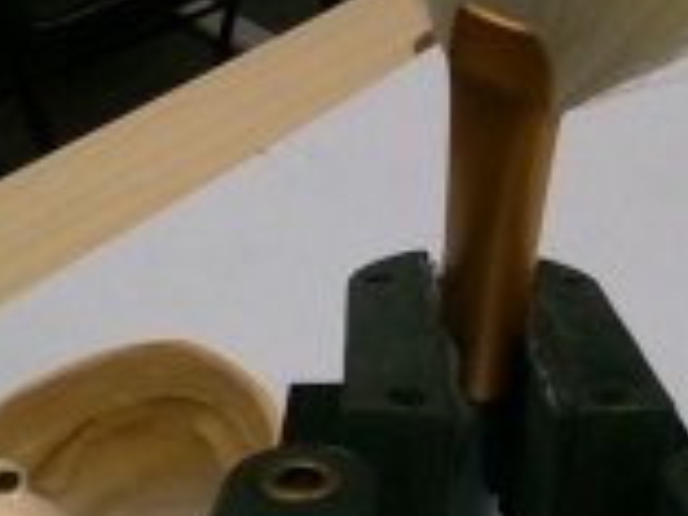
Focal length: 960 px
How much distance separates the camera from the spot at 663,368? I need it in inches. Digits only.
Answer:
12.0
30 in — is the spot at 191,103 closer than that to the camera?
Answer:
Yes
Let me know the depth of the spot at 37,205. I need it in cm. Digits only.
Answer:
43.5
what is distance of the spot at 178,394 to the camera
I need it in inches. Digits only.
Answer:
9.1
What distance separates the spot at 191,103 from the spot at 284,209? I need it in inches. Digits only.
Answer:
5.2
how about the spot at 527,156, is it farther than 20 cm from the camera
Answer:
No
